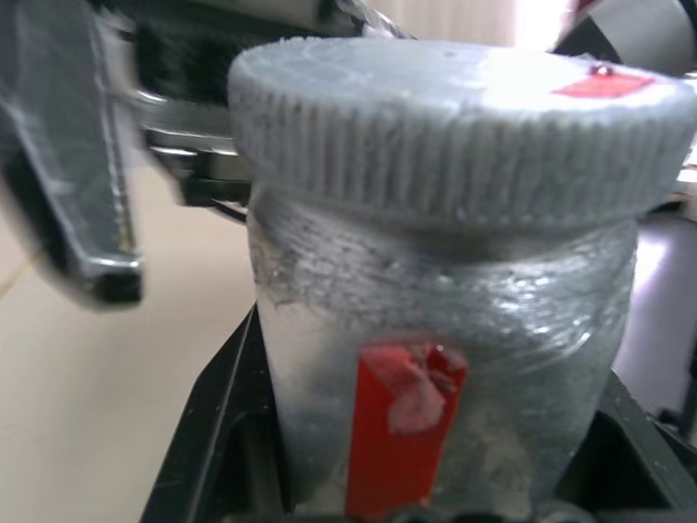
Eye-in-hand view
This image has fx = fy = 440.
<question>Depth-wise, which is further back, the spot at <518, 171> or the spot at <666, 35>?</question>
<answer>The spot at <666, 35></answer>
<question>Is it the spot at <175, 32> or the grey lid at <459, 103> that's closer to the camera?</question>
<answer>The grey lid at <459, 103></answer>
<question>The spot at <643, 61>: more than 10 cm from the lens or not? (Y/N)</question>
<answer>Y</answer>
